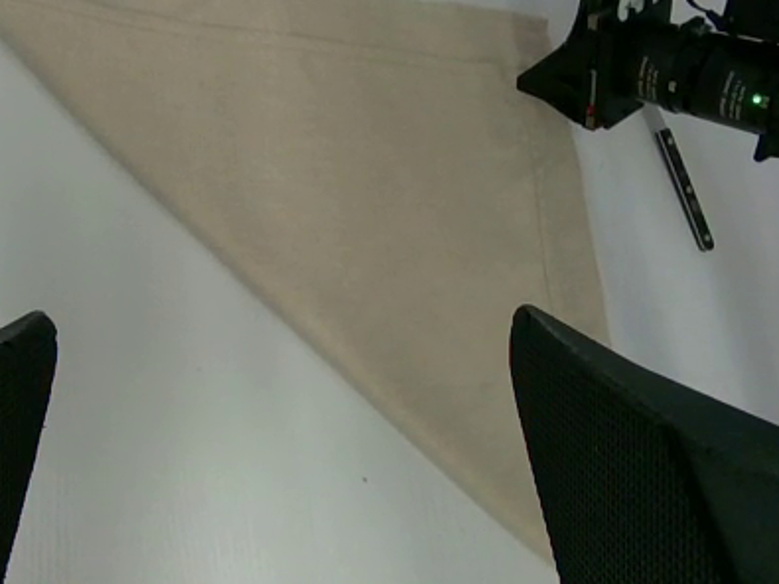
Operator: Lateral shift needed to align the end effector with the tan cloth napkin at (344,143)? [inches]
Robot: 1.8 to the right
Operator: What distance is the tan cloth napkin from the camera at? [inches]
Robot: 22.4
